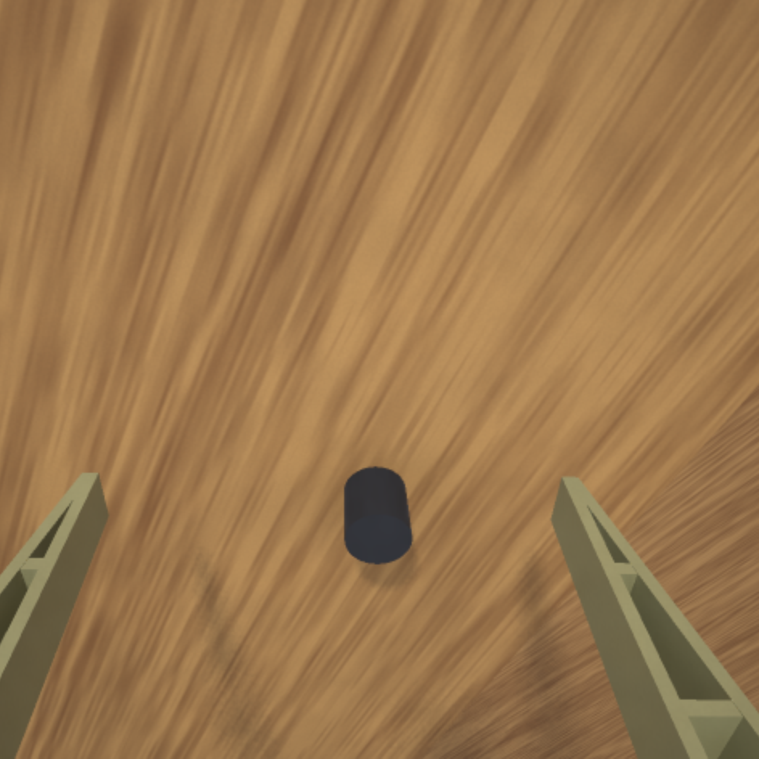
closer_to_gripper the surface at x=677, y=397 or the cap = cap
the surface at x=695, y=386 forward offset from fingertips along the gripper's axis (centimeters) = 4.6
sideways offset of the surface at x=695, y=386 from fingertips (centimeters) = right 10.9
